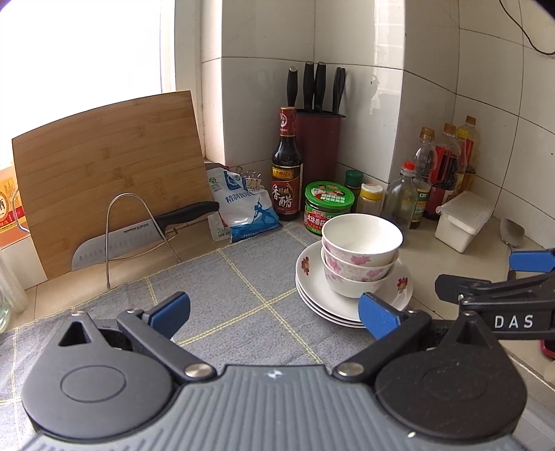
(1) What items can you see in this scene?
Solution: There are stacked bowls and plates, bottles, jars, knives in a holder, a wooden board, a plastic bag and a black gripper.
(2) depth of the green jar at x=330, y=208
Solution: 0.487 m.
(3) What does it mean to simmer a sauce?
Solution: Cook it gently just below boiling
(4) Estimate how far from the lens the grey checked mat at x=224, y=284 is.
Solution: 0.409 m.
(5) does the point at x=379, y=330 sit further than 0.05 m away from the lens
Yes or no?
Solution: Yes.
(6) Tell me how far it is between the bamboo board at x=107, y=173 and the knife block at x=317, y=145.
Solution: 0.421 m.
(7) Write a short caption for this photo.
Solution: Gripper facing a kitchen counter
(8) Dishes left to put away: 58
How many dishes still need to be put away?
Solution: 58 dishes
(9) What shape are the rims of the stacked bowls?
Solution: The rims of the bowls are round.
